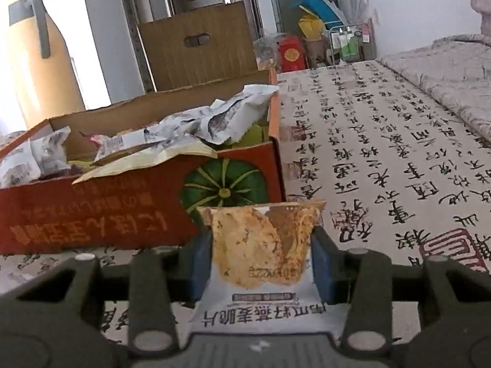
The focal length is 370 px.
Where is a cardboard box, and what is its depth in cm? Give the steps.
Location: (199, 46)
Opposite edges: (147, 57), (250, 35)
Size in the image = √((250 − 147)² + (57 − 35)²) = 105 px
Actual size ≈ 37.7 cm
Distance = focal length × actual size / size in the image = 370 × 37.7 / 105 = 132.8 cm
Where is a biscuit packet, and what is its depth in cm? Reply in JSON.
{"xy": [259, 244], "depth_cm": 13.3}
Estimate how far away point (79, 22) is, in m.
2.550
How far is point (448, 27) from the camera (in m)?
1.014
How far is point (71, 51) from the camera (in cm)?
263.8
